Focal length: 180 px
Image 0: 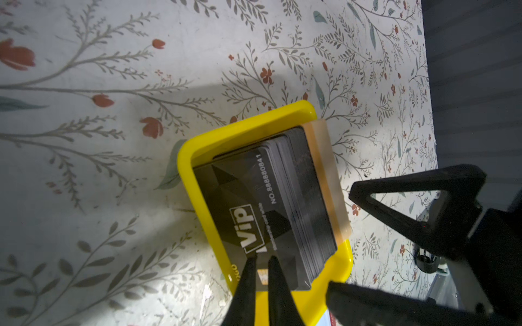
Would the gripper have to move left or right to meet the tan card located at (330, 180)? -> Aligning the TCP with the tan card located at (330, 180) requires a shift to the right.
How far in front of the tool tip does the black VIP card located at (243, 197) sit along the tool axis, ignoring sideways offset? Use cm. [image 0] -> The axial distance from the jaws to the black VIP card located at (243, 197) is 2.6 centimetres.
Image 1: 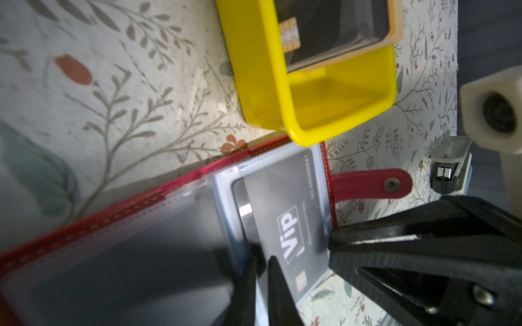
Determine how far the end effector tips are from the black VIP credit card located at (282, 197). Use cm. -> The separation between the fingertips and the black VIP credit card located at (282, 197) measures 3.6 centimetres.
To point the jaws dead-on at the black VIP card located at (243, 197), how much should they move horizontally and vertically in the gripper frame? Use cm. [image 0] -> In the wrist camera view, aligning the jaws with the black VIP card located at (243, 197) takes a move of 0.9 centimetres to the left and 2.3 centimetres up.
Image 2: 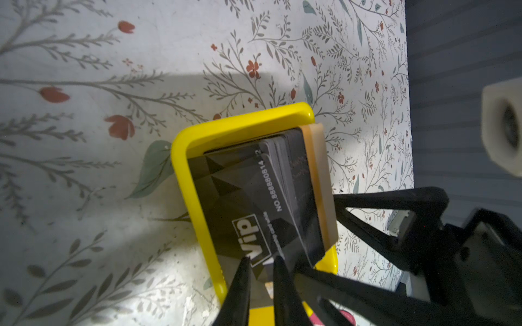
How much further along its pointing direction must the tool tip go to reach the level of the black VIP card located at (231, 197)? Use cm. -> The black VIP card located at (231, 197) lies ahead of the gripper tips, along the gripper axis, by 1.5 centimetres.
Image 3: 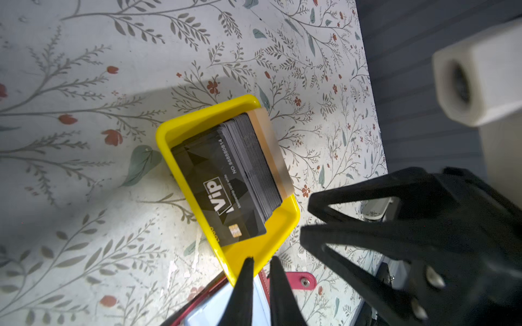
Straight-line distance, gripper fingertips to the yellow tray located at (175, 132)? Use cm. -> Right now, the yellow tray located at (175, 132) is 9.7 centimetres from the gripper tips.
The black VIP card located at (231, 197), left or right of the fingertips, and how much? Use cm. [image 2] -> The side-to-side move that centers the gripper on the black VIP card located at (231, 197) is 1.4 centimetres to the left.
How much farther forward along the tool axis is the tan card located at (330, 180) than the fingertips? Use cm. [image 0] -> For the fingertips to be even with the tan card located at (330, 180), the arm must advance 4.5 centimetres.
